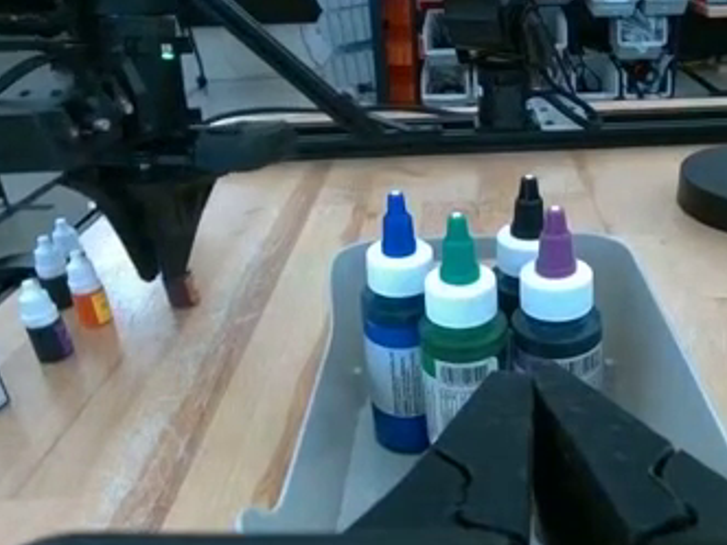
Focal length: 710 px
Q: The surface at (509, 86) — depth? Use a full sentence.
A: The distance between the lens and the surface at (509, 86) is 0.683 m.
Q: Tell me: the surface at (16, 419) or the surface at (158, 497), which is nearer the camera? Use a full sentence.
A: Between the surface at (16, 419) and the surface at (158, 497), the one that comes first in depth is the surface at (158, 497).
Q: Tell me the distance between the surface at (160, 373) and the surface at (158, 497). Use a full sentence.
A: The estimated distance from the surface at (158, 497) to the surface at (160, 373) is 0.100 m.
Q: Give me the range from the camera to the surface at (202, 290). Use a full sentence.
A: The surface at (202, 290) has a depth from the camera of 0.496 m.
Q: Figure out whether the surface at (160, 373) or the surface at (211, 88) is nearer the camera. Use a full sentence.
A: Between the surface at (211, 88) and the surface at (160, 373), the one more in the foreground is the surface at (160, 373).
